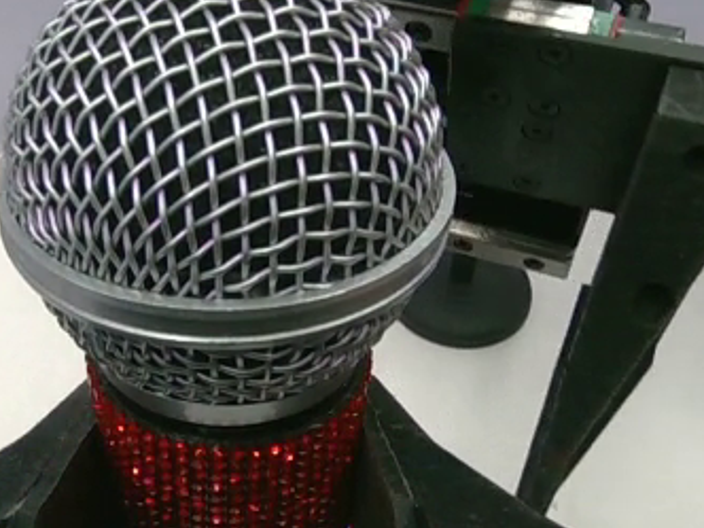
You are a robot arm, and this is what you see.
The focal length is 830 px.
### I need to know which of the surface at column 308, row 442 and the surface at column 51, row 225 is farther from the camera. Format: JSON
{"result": "surface at column 308, row 442"}

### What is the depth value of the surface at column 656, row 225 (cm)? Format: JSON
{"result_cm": 16.3}

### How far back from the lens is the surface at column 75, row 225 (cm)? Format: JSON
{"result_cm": 7.8}

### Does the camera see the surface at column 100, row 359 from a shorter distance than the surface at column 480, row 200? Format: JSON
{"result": true}

